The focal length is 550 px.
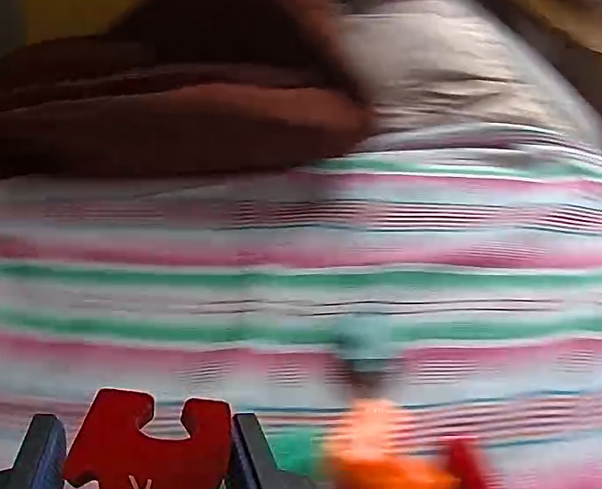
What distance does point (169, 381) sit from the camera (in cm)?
30.2

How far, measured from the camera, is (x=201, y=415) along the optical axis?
118 millimetres

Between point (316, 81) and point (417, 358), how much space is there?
0.253m

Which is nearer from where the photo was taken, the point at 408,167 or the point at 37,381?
the point at 37,381

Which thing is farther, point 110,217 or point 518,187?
point 518,187

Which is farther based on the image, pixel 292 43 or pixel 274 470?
pixel 292 43

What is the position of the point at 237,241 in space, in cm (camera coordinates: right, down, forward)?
(-4.6, -0.2, 39.6)

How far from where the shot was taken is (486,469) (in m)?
0.281

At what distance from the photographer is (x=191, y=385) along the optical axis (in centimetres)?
30.2

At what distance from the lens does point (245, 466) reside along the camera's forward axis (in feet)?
0.341

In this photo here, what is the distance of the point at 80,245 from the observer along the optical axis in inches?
14.87

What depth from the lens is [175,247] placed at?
0.386m

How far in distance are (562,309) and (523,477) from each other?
145 millimetres

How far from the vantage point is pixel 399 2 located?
2.664 ft

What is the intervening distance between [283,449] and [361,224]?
0.199 metres

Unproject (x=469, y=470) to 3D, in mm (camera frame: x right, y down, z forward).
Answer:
(94, 112, 257)

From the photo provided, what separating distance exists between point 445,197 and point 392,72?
0.233 metres
